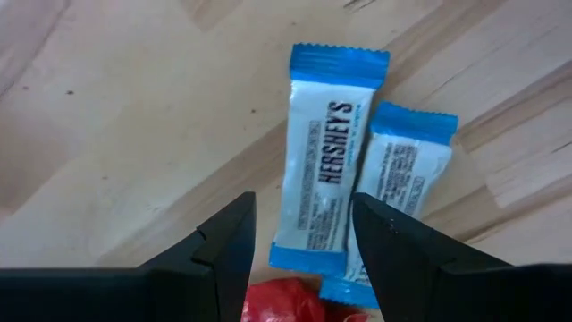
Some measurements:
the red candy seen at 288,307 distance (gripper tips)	50 mm
